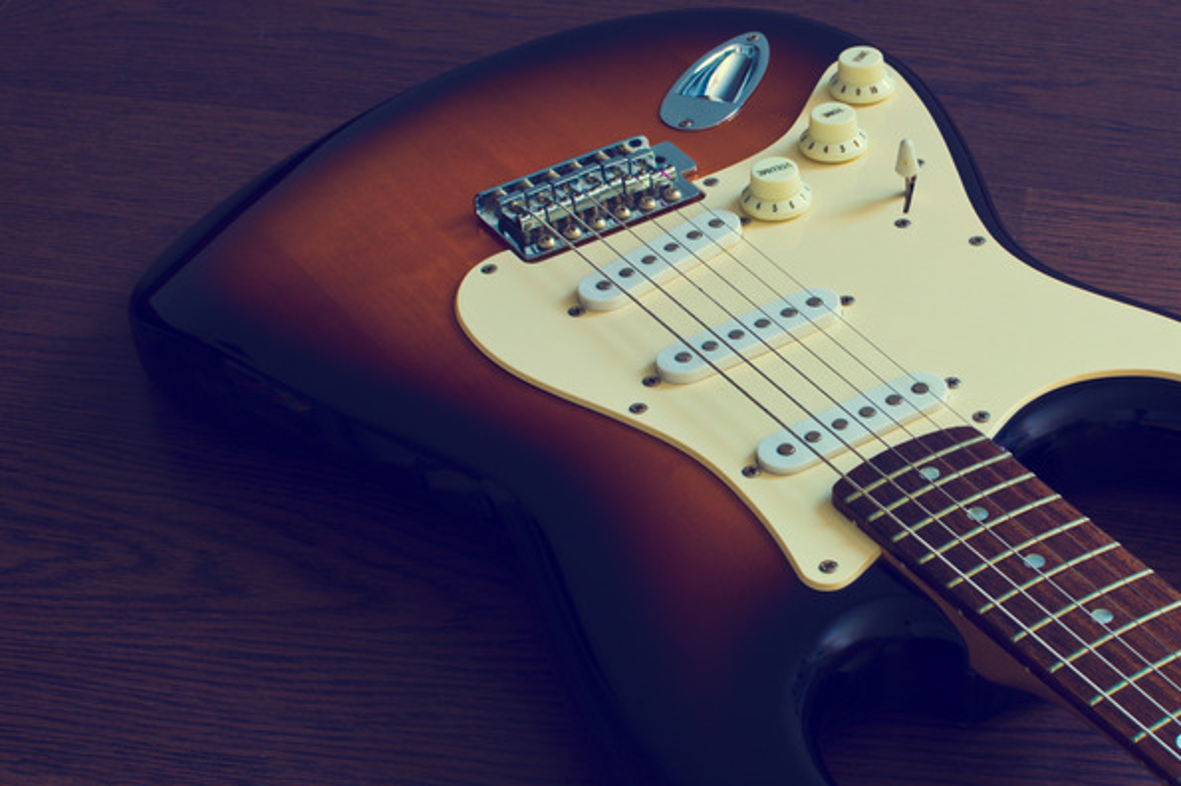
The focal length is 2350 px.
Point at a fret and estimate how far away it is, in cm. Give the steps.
Position in the image: (931, 483)
Edges: (866, 517), (1029, 471)
Size in pixels = √((1029 - 866)² + (517 - 471)²) = 169 px
Real size ≈ 5.3 cm
Distance = focal length × real size / size in pixels = 2350 × 5.3 / 169 = 73.7 cm
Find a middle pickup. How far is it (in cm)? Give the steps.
Position in the image: (749, 336)
Edges: (657, 372), (838, 300)
Size in pixels = √((838 - 657)² + (372 - 300)²) = 195 px
Real size ≈ 6.7 cm
Distance = focal length × real size / size in pixels = 2350 × 6.7 / 195 = 80.7 cm
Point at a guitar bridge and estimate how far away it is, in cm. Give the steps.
Position in the image: (588, 197)
Edges: (487, 225), (693, 167)
Size in pixels = √((693 - 487)² + (225 - 167)²) = 214 px
Real size ≈ 8.0 cm
Distance = focal length × real size / size in pixels = 2350 × 8.0 / 214 = 87.9 cm
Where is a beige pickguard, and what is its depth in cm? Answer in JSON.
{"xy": [874, 340], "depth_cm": 81.2}
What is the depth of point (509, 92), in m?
0.948
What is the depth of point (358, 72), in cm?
111.6
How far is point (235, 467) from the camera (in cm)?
87.8
